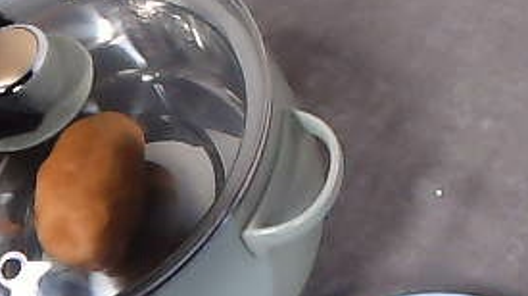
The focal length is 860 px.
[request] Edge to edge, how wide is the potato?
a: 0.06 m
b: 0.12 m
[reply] a: 0.06 m
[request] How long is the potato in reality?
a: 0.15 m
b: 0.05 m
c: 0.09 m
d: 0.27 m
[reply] c: 0.09 m
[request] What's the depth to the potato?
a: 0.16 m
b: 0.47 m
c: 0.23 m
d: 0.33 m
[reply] b: 0.47 m
